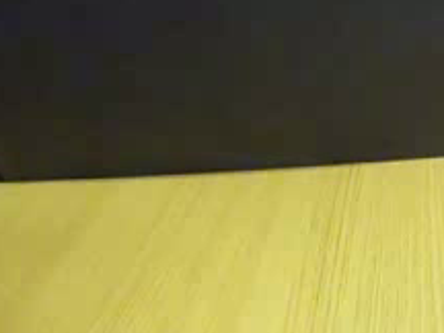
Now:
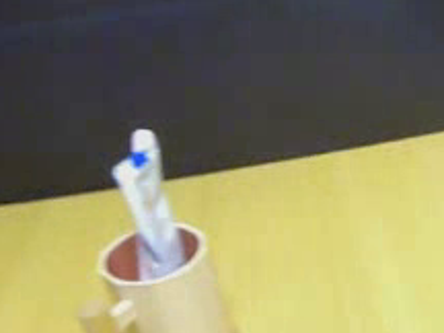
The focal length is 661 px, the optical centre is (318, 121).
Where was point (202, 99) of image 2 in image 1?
[346, 51]
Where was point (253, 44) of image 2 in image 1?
out of view
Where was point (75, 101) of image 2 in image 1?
[160, 41]
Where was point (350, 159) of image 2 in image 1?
out of view
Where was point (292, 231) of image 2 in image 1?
out of view
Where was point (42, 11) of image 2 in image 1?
out of view
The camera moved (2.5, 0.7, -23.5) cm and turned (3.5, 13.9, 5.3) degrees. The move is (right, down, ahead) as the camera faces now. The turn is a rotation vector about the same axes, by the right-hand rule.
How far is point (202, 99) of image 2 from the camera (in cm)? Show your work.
Same point in image 1: (346, 51)
Lens distortion: too large to triangulate
Estimated depth ≈ 69.7 cm
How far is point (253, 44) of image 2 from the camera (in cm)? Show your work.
Same point in image 1: out of view, so can't triangulate
Estimated depth ≈ 66.8 cm
